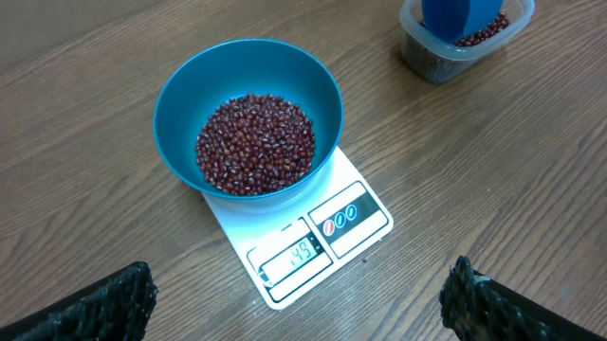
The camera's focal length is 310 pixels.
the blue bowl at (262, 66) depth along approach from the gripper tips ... 27.1 centimetres.
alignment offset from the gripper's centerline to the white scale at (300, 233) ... 0.4 centimetres to the left, then 12.0 centimetres down.
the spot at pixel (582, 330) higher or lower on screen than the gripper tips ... Lower.
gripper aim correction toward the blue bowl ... 4.5 centimetres to the left, then 2.9 centimetres up.
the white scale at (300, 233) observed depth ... 31.0 centimetres.
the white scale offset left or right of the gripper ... 0.4 centimetres to the left.
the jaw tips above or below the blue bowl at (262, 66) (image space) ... Below.
